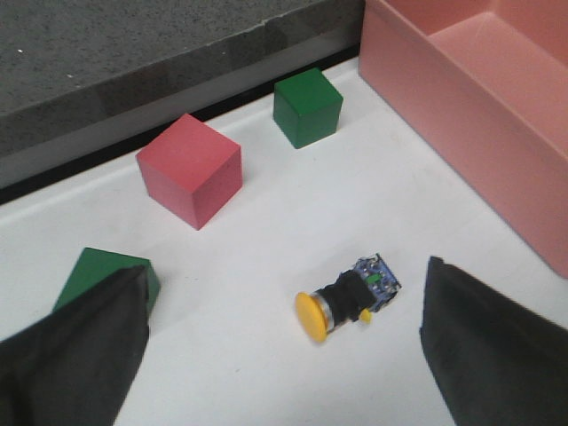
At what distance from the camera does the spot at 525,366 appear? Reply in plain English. Roughly 7.1 centimeters from the viewpoint.
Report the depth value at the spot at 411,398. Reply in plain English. It's 31.5 centimeters away.
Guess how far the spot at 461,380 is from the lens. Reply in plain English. Maybe 8.7 centimeters.
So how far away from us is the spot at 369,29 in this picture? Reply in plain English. I'd say 43.7 centimeters.
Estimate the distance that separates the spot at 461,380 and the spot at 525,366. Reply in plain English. Somewhere around 1.9 centimeters.
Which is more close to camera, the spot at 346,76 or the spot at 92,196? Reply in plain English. I'd say the spot at 92,196.
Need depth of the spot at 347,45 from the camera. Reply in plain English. The depth is 49.6 centimeters.
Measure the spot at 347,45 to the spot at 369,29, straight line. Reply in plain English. I get 6.1 centimeters.
